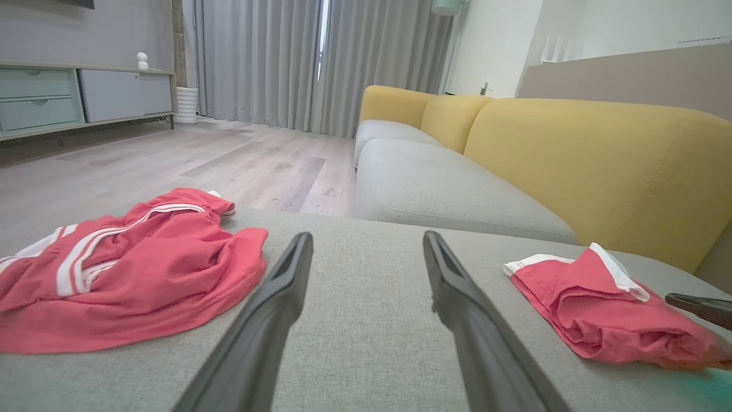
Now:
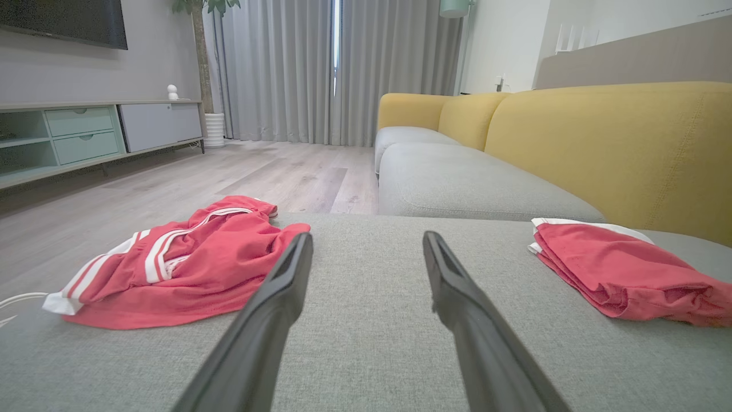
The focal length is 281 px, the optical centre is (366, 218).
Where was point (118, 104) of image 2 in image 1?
[78, 68]
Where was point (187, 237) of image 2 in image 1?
[119, 237]
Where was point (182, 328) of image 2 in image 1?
[94, 357]
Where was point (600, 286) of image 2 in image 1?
[575, 323]
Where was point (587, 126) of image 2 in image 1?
[565, 140]
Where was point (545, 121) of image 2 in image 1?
[525, 131]
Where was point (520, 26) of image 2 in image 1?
[509, 31]
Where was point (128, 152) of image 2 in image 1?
[87, 122]
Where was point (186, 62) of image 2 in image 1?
[160, 29]
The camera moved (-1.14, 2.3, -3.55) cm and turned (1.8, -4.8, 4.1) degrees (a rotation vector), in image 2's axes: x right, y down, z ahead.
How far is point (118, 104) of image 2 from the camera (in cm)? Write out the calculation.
Same point in image 1: (78, 68)
Lens distortion: too large to triangulate
Depth ≈ 174.1 cm
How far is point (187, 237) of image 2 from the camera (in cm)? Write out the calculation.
Same point in image 1: (119, 237)
Lens distortion: too large to triangulate
Depth ≈ 33.3 cm
